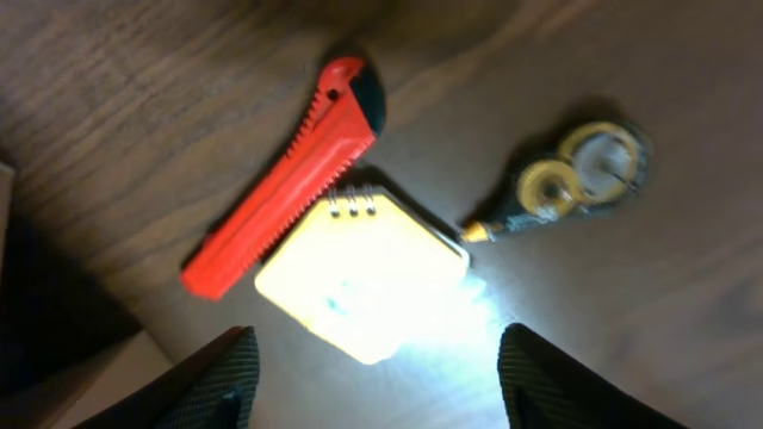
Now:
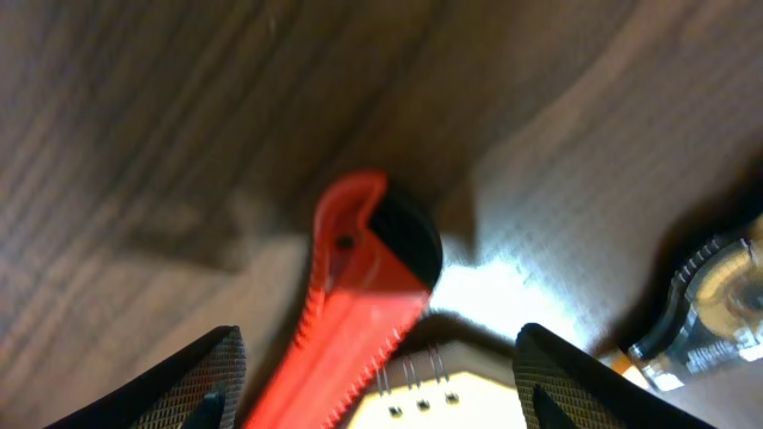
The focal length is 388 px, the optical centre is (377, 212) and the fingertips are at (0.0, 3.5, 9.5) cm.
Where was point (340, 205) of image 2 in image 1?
[336, 72]
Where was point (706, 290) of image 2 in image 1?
[524, 179]
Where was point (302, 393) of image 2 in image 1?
[282, 188]
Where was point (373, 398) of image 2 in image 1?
[325, 202]
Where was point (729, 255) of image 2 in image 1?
[539, 162]
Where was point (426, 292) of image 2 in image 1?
[374, 139]
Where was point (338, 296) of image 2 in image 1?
[321, 128]
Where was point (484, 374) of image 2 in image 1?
[393, 202]
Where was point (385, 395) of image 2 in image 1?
[332, 203]
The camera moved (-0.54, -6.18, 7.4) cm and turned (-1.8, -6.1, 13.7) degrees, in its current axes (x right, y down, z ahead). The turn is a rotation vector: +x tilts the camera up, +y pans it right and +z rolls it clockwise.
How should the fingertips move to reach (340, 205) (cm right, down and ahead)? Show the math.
Same point in image 1: (336, 72)
Lens distortion: small
Corrected for the turn = (336, 72) rotated by (1.8, 6.1, -13.7) degrees = (343, 69)
Shift in y = 69 - 205 = -136 px
Pixels from centre = 69 - 212 = -143 px
Depth = (focal length * move down - pixels from centre * move ahead) / shift = (388 * (-6.18) - (-143) * 7.4) / (-136) = (-2397.84 - (-1058.2)) / (-136) = -1339.64 / (-136) = 9.9 cm
Right of the camera = (x - centre x) * depth / focal length = (340 - 377) * 9.9 / 388 = -0.9 cm
Down from the camera = (y - centre y) * depth / focal length = (205 - 212) * 9.9 / 388 = -0.2 cm
Offset = (right, down, depth) - fingertips = (-0.9, -0.2, 9.9) - (0.0, 3.5, 9.5) = (-0.9, -3.7, 0.4) cm
Between the fingers? no
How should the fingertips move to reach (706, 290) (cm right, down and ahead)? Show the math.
Same point in image 1: (524, 179)
Lens distortion: small
Corrected for the turn = (524, 179) rotated by (1.8, 6.1, -13.7) degrees = (559, 124)
Shift in y = 124 - 290 = -166 px
Pixels from centre = 124 - 212 = -88 px
Depth = (focal length * move down - pixels from centre * move ahead) / shift = (388 * (-6.18) - (-88) * 7.4) / (-166) = (-2397.84 - (-651.2)) / (-166) = -1746.64 / (-166) = 10.5 cm
Right of the camera = (x - centre x) * depth / focal length = (706 - 377) * 10.5 / 388 = 8.9 cm
Down from the camera = (y - centre y) * depth / focal length = (290 - 212) * 10.5 / 388 = 2.1 cm
Offset = (right, down, depth) - fingertips = (8.9, 2.1, 10.5) - (0.0, 3.5, 9.5) = (8.9, -1.4, 1.0) cm
Between the fingers? no
